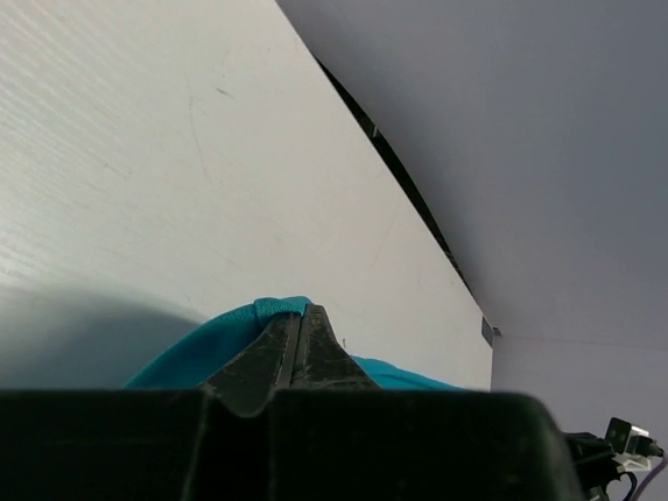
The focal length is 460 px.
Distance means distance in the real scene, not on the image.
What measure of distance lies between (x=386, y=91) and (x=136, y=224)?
0.277m

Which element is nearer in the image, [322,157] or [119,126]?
[119,126]

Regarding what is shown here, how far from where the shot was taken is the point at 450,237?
61.8 centimetres

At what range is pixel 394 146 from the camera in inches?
18.71

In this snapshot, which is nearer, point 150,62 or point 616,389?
point 150,62

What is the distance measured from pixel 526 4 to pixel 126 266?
287 millimetres

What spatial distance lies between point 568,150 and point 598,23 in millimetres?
140

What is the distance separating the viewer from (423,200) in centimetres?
54.8

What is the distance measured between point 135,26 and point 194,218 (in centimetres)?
8.5

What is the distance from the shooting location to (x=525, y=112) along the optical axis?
389 mm

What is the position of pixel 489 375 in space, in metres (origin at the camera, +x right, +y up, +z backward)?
(0.280, -0.227, -0.827)

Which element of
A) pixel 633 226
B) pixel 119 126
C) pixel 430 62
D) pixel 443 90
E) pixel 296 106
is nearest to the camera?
pixel 119 126

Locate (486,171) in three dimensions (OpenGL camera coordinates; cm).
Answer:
(15.8, 8.1, -48.0)

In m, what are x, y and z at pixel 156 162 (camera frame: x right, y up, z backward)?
(-0.078, 0.039, -0.200)

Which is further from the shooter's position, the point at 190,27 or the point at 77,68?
the point at 190,27

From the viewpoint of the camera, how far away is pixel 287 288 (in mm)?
283

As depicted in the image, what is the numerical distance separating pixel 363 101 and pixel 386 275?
0.159 meters

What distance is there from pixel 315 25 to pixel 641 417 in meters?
0.820

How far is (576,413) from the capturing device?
82.0 cm

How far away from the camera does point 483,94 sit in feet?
1.252

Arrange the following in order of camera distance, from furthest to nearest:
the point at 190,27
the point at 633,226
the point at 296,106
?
the point at 633,226 → the point at 296,106 → the point at 190,27

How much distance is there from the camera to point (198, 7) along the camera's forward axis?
0.225 meters

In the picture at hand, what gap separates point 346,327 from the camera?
13.75 inches
